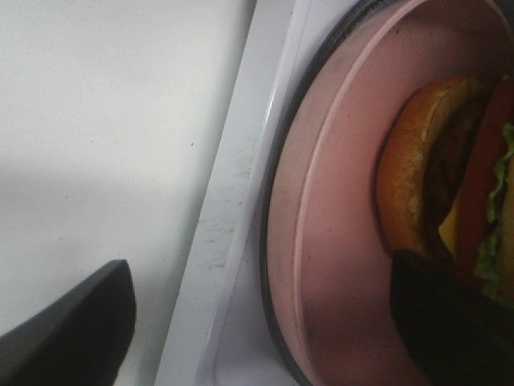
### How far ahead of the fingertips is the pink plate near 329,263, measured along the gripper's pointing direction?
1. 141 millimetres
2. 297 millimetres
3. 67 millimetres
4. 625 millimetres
3

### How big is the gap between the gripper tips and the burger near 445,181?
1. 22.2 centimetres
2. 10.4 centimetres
2

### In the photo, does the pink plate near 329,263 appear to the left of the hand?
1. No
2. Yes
1

